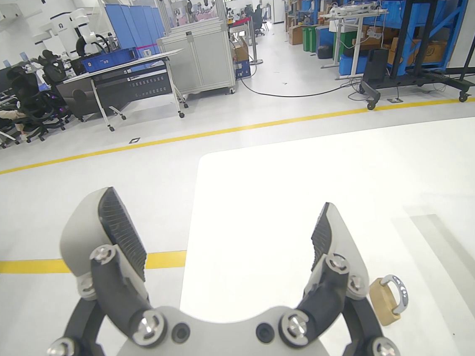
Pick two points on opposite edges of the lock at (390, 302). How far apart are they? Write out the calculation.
True size ~ 4.5 cm
Opposite edges: (382, 278), (397, 319)
Size in the image = sqrt((397 - 382)**2 + (319 - 278)**2) = 44 px
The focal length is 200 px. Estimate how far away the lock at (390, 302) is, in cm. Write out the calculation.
Distance from the camera = focal length * true size / size in the image = 200 * 4.5 / 44 = 20.5 cm
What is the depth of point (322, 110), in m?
2.219
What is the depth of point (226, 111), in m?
2.682
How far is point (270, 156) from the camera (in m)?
0.482
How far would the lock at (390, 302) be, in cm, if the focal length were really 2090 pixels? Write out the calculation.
Distance from the camera = focal length * true size / size in the image = 2090 * 4.5 / 44 = 213.8 cm
